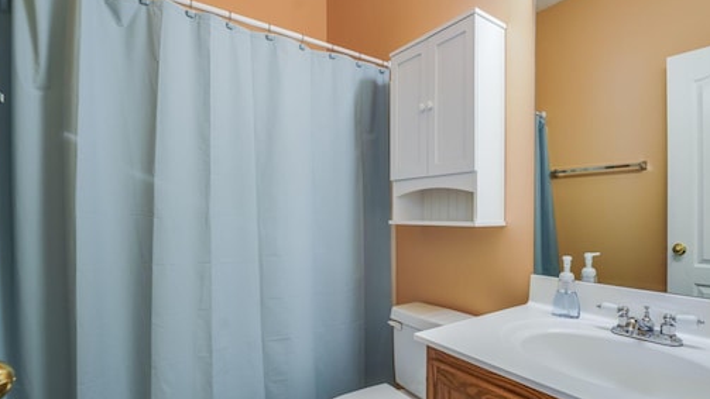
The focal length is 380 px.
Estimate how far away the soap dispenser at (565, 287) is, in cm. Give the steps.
Opposite edges: (566, 255), (566, 317)
Real span ≈ 19.8 cm
Span in the image = 317 - 255 = 62 px
Distance = focal length × real span / span in the image = 380 × 19.8 / 62 = 121.4 cm
